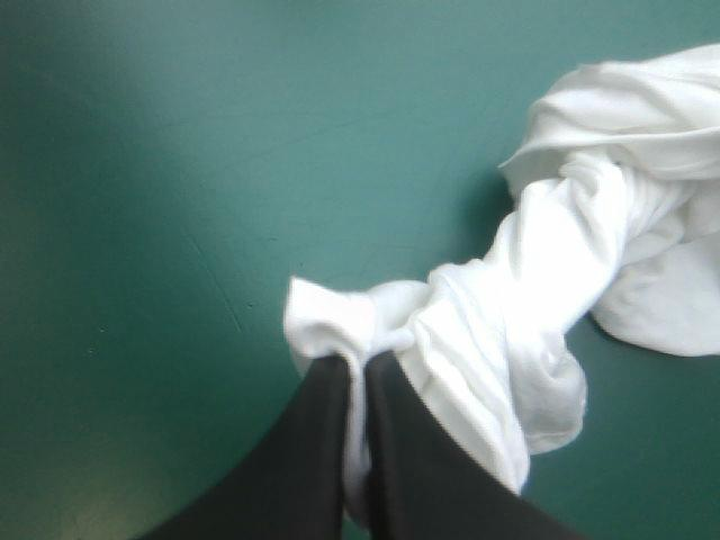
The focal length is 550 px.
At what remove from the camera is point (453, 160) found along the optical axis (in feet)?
1.23

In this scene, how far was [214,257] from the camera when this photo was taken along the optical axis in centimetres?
35.2

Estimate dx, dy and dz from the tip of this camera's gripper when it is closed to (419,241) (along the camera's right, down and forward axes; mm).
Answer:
(39, -32, 239)

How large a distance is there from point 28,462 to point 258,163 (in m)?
0.22

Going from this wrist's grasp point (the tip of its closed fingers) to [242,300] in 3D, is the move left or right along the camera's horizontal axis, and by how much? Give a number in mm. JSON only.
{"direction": "left", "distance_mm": 72}

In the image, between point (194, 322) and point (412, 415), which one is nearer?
point (412, 415)

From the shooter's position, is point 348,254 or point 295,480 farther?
point 348,254

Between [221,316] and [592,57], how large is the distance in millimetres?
312

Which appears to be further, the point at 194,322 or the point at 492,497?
the point at 194,322

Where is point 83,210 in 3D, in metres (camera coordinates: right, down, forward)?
(-0.172, -0.020, 0.356)

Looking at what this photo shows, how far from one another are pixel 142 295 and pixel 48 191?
9.2 cm

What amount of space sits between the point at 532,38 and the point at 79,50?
1.038 feet

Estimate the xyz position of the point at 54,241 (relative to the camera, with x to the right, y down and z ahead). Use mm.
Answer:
(-188, -1, 350)

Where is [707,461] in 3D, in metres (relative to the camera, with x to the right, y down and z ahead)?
(0.211, 0.132, 0.338)

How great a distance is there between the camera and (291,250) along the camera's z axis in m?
0.36

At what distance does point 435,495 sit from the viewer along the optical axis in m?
0.07

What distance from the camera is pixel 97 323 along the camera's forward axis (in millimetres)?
339

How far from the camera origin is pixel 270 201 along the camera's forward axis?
0.36 m

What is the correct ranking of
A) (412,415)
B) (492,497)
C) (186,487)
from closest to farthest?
(492,497), (412,415), (186,487)

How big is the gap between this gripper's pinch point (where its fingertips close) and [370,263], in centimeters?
23.5

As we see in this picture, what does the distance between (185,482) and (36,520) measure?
0.272 ft

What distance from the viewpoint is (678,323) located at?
1.118ft

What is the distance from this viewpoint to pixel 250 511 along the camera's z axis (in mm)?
63

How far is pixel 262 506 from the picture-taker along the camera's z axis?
0.211 feet

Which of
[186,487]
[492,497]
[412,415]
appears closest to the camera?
[492,497]

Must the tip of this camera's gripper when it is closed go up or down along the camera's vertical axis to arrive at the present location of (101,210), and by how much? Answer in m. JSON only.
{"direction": "up", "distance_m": 0.052}

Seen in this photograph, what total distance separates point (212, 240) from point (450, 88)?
193mm
